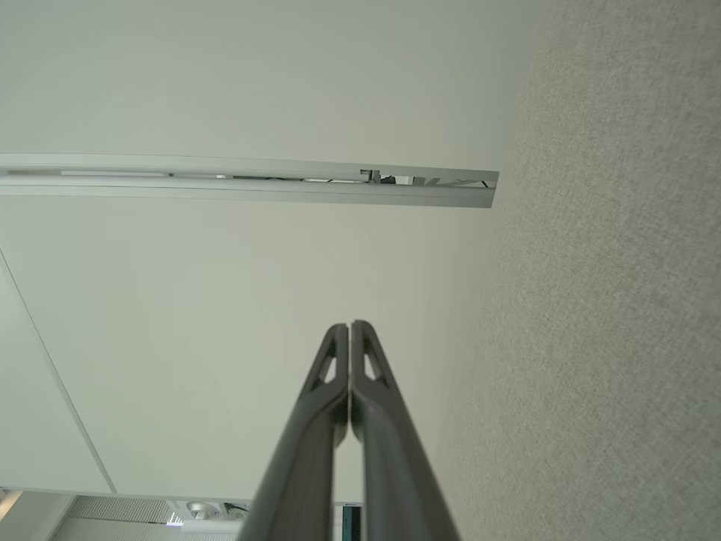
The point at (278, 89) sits 50.9cm from the camera.
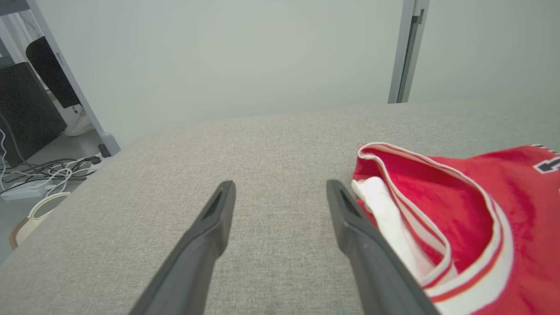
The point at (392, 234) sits 14.8cm from the camera.
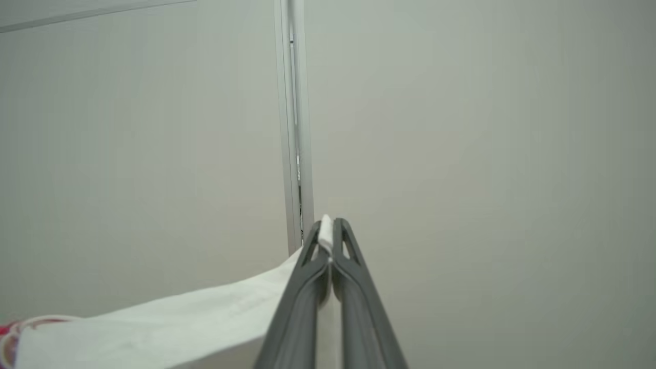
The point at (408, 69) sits 55.6cm from the camera.
